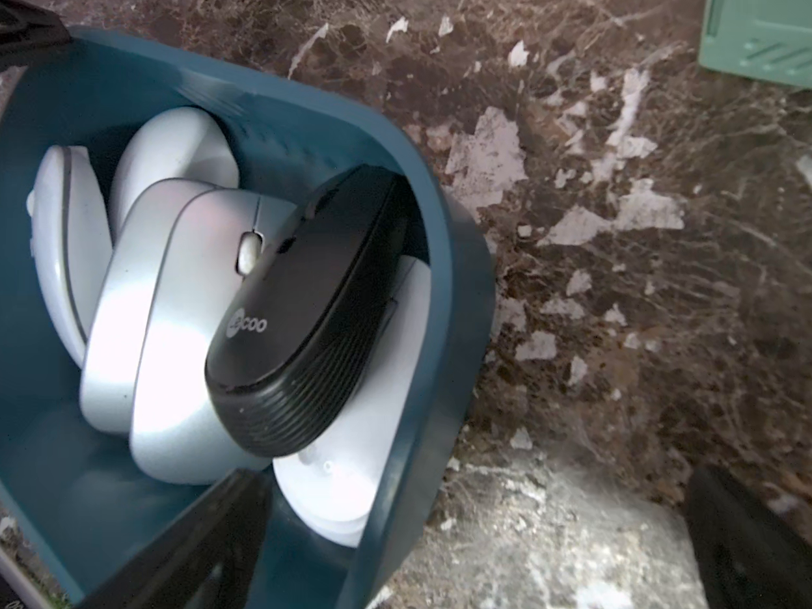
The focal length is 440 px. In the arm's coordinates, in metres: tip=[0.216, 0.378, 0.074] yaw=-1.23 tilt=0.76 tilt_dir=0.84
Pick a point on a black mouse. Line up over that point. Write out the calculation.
Black mouse: at (310, 313)
Where the gripper would land: (548, 437)
Gap right in the picture ≈ -0.048 m
Gap up in the picture ≈ 0.037 m
Picture right, in the arm's axes = (cos(yaw), sin(yaw)) = (cos(-1.23), sin(-1.23)) = (0.334, -0.942)
Picture up, in the arm's axes = (-sin(yaw), cos(yaw)) = (0.942, 0.334)
Move = gap right × picture right + gap up × picture up = -0.048 × (0.334, -0.942) + 0.037 × (0.942, 0.334) = (0.019, 0.058) m
Goal = tip + move = (0.216, 0.378) + (0.019, 0.058) = (0.235, 0.436) m
Distance to move = √(0.019² + 0.058²) = 0.061 m
Lined up before moving (within 0.02 m)? 0.061 ≥ 0.02, so no
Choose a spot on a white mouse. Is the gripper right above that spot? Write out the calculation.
White mouse: at (338, 496)
Where the gripper would land: (548, 437)
Gap right in the picture ≈ -0.054 m
Gap up in the picture ≈ -0.013 m
Picture right, in the arm's axes = (cos(yaw), sin(yaw)) = (cos(-1.23), sin(-1.23)) = (0.334, -0.942)
Picture up, in the arm's axes = (-sin(yaw), cos(yaw)) = (0.942, 0.334)
Move = gap right × picture right + gap up × picture up = -0.054 × (0.334, -0.942) + (-0.013) × (0.942, 0.334) = (-0.030, 0.047) m
Goal = tip + move = (0.216, 0.378) + (-0.030, 0.047) = (0.186, 0.425) m
Distance to move = √((-0.030)² + 0.047²) = 0.056 m
Lined up (within 0.02 m)? 0.056 ≥ 0.02, so no
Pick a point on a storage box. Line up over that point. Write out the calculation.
Storage box: at (6, 326)
Where the gripper would land: (548, 437)
Gap right in the picture ≈ -0.241 m
Gap up in the picture ≈ 0.035 m
Picture right, in the arm's axes = (cos(yaw), sin(yaw)) = (cos(-1.23), sin(-1.23)) = (0.334, -0.942)
Picture up, in the arm's axes = (-sin(yaw), cos(yaw)) = (0.942, 0.334)
Move = gap right × picture right + gap up × picture up = -0.241 × (0.334, -0.942) + 0.035 × (0.942, 0.334) = (-0.048, 0.239) m
Goal = tip + move = (0.216, 0.378) + (-0.048, 0.239) = (0.168, 0.617) m
Distance to move = √((-0.048)² + 0.239²) = 0.244 m
Lined up before moving (within 0.02 m)? 0.244 ≥ 0.02, so no
